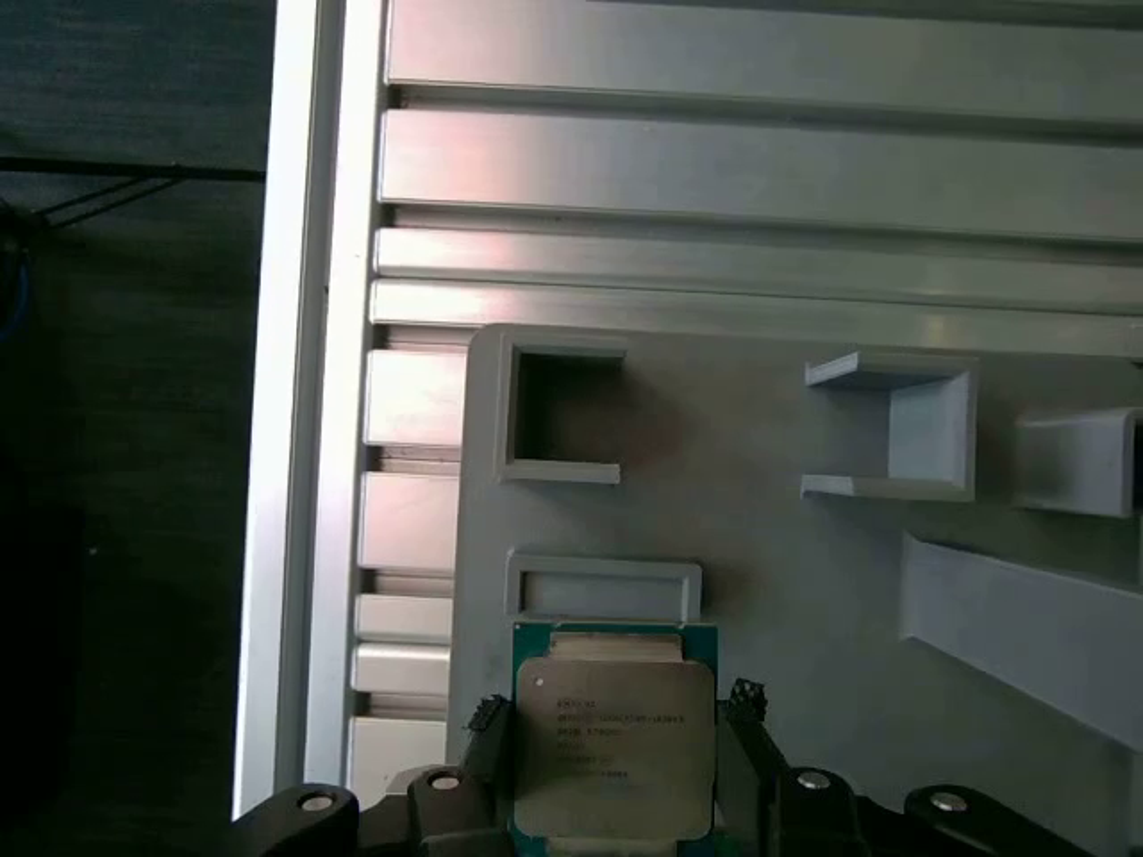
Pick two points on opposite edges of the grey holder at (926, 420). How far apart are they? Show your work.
True size ≈ 3.8 cm
Opposite edges: (888, 497), (892, 354)
Size in the image = √((892 - 888)² + (497 - 354)²) = 143 px
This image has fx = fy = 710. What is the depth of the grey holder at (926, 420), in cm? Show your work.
Depth = focal length · true size / size in the image = 710 · 3.8 / 143 = 18.9 cm
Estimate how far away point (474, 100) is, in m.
0.236
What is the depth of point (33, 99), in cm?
110.3
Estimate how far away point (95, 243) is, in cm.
108.4
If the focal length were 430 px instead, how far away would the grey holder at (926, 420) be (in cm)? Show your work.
Depth = focal length · true size / size in the image = 430 · 3.8 / 143 = 11.4 cm
